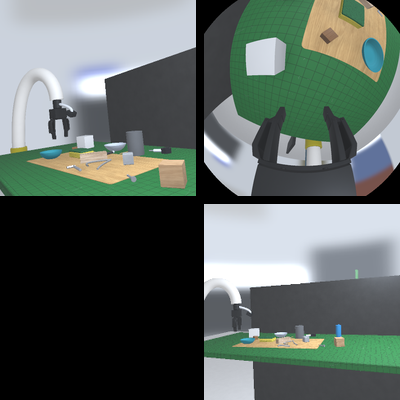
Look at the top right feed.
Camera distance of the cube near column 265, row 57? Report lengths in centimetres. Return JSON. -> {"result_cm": 8.7}
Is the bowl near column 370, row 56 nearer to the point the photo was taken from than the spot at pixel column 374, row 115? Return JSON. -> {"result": true}
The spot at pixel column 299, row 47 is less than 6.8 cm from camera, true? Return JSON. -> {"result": false}
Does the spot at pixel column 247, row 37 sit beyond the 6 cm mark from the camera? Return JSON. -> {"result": true}
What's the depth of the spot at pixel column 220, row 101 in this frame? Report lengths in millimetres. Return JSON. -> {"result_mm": 236}
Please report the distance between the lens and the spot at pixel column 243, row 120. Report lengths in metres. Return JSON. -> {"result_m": 1.448}
